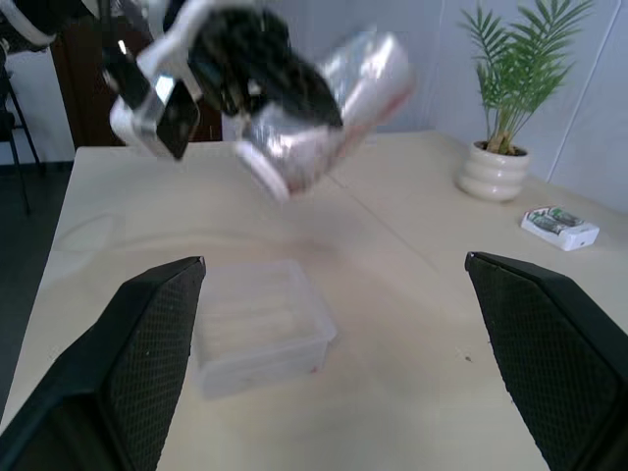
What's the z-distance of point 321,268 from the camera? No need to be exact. Close to 41 cm.
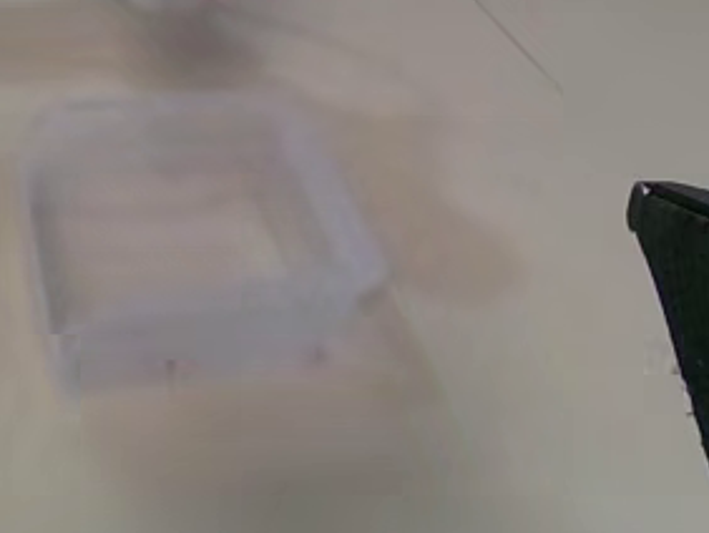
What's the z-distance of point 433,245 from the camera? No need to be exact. Close to 38 cm.
